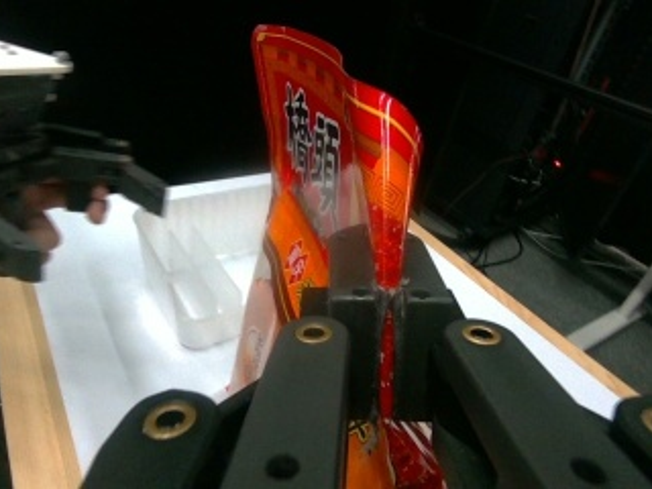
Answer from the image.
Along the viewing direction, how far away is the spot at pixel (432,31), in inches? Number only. 55.8
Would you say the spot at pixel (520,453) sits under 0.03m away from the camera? No
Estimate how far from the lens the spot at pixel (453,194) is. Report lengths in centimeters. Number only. 173.6
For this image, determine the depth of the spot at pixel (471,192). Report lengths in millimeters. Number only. 1710
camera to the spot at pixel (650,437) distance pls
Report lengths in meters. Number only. 0.052
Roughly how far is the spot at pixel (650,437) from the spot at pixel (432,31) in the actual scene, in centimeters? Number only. 156.9
